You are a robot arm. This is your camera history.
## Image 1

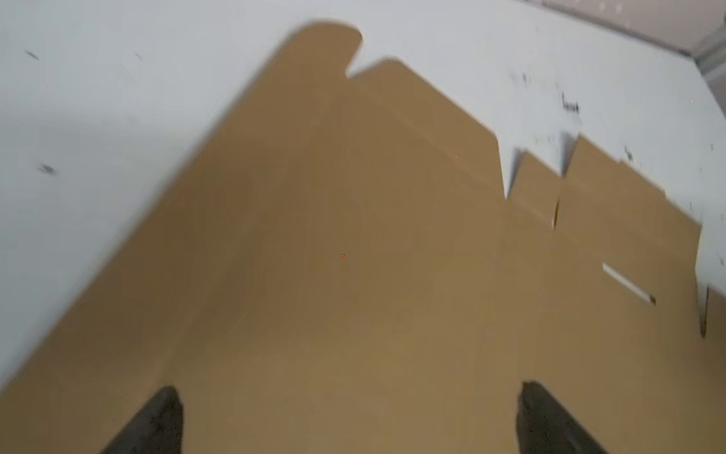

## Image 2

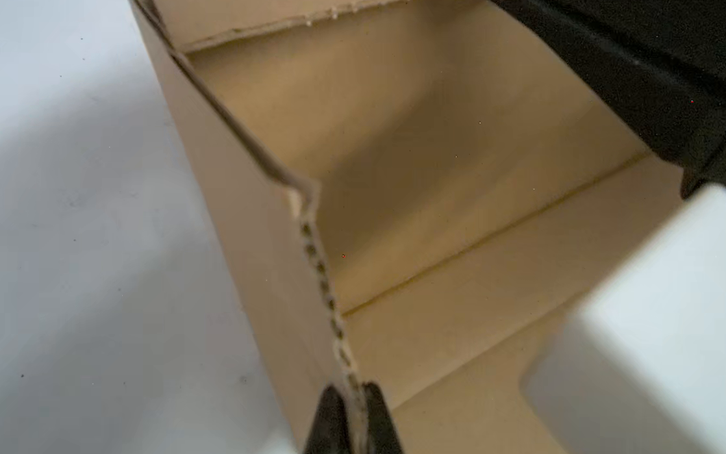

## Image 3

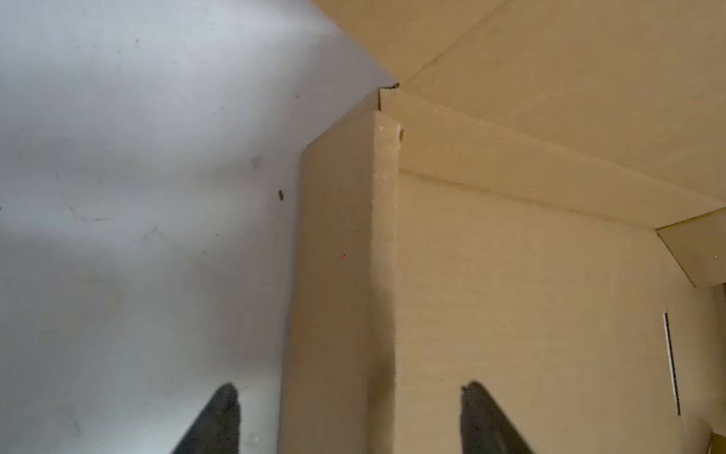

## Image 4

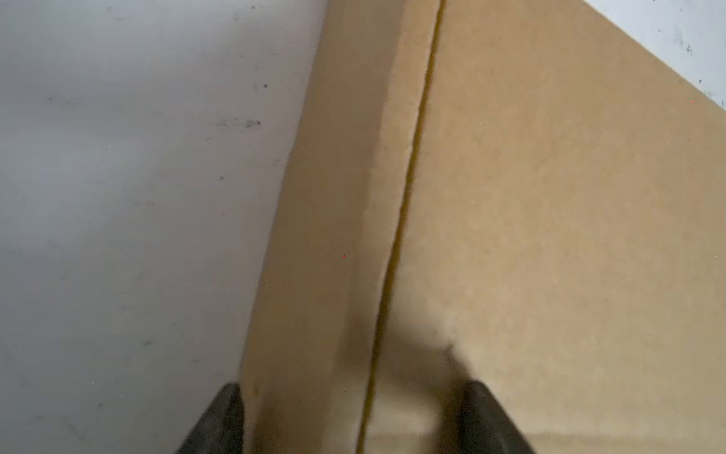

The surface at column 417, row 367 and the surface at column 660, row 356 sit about 0.091 m from each other.
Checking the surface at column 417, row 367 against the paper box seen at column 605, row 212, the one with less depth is the surface at column 417, row 367.
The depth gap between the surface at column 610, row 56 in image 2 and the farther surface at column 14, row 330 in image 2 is 0.110 m.
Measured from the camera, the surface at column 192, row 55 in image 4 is 0.105 m away.
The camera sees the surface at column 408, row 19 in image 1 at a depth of 0.392 m.
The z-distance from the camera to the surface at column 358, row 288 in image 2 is 0.226 m.
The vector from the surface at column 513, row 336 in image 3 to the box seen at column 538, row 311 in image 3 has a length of 0.022 m.
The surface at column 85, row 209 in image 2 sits 0.237 m from the camera.
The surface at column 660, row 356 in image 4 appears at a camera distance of 0.142 m.
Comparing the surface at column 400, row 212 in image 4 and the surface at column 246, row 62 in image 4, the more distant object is the surface at column 246, row 62 in image 4.
